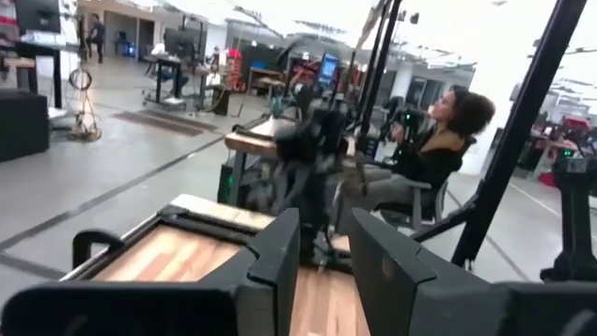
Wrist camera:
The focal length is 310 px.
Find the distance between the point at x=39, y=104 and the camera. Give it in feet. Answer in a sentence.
The point at x=39, y=104 sits about 9.6 feet away.
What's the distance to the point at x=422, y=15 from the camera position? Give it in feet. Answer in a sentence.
Its depth is about 15.1 feet.
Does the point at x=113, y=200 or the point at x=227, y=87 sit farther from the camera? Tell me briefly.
Farther: the point at x=227, y=87
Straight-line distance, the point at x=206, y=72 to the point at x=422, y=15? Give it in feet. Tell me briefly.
About 12.0 feet, straight-line.
